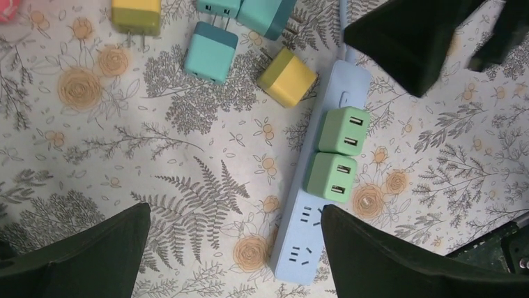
### Could a parallel gripper set to 0.022m close around the green plug at pixel <332, 169>?
(A) Yes (B) No
B

### How long would a straight line from the light blue power strip at pixel <344, 86> to the green plug at pixel <332, 169> be?
(A) 0.048m (B) 0.098m
B

### Range to the light blue power strip at pixel <344, 86>?
(A) 0.299m (B) 0.515m (C) 0.173m (D) 0.100m
A

